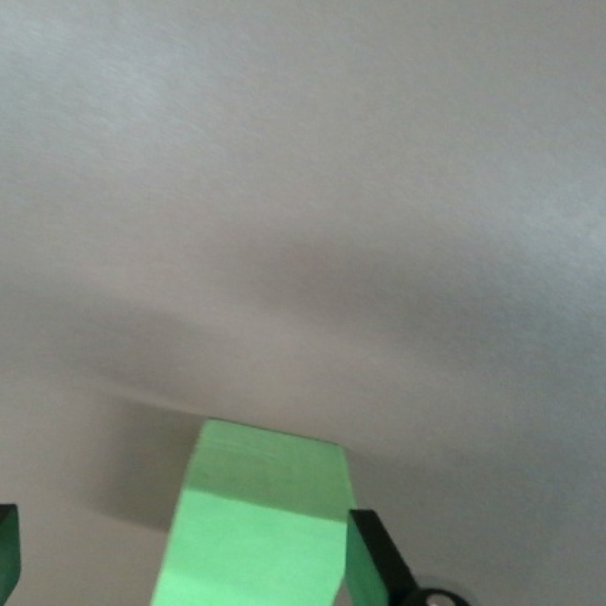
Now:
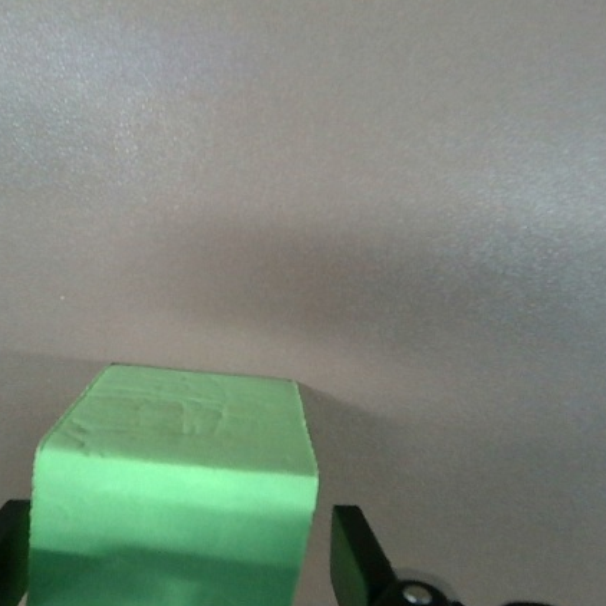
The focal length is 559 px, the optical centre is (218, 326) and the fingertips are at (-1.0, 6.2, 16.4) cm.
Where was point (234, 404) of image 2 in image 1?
[299, 462]
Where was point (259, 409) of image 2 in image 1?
[316, 468]
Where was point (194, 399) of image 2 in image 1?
[272, 456]
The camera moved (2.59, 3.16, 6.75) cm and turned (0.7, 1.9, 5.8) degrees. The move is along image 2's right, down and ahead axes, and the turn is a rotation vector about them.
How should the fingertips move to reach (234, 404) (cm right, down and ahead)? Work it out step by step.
In image 1: (299, 462)
Lens distortion: small
Without the rotation = (299, 462) rotated by (-0.7, -1.9, -5.8) degrees = (294, 461)
Parallax in x = 294 - 234 = 60 px
Pixels from centre = 294 - 218 = 76 px
Depth = (focal length * move right - pixels from centre * move ahead) / parallax = (559 * 2.59 - 76 * 6.75) / 60 = (1447.81 - 513) / 60 = 934.81 / 60 = 15.6 cm
Right of the camera = (x - centre x) * depth / focal length = (234 - 218) * 15.6 / 559 = 0.4 cm
Down from the camera = (y - centre y) * depth / focal length = (404 - 326) * 15.6 / 559 = 2.2 cm
Offset = (right, down, depth) - fingertips = (0.4, 2.2, 15.6) - (-1.0, 6.2, 16.4) = (1.4, -4.0, -0.8) cm
Between the fingers? no
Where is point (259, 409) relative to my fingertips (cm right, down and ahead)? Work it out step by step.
In image 1: (316, 468)
Lens distortion: small
Without the rotation = (316, 468) rotated by (-0.7, -1.9, -5.8) degrees = (311, 465)
Parallax in y = 465 - 409 = 56 px
Pixels from centre = 465 - 326 = 139 px
Depth = (focal length * move down - pixels from centre * move ahead) / parallax = (559 * 3.16 - 139 * 6.75) / 56 = (1766.44 - 938.25) / 56 = 828.19 / 56 = 14.8 cm
Right of the camera = (x - centre x) * depth / focal length = (259 - 218) * 14.8 / 559 = 1.1 cm
Down from the camera = (y - centre y) * depth / focal length = (409 - 326) * 14.8 / 559 = 2.2 cm
Offset = (right, down, depth) - fingertips = (1.1, 2.2, 14.8) - (-1.0, 6.2, 16.4) = (2.1, -4.0, -1.6) cm
Between the fingers? no
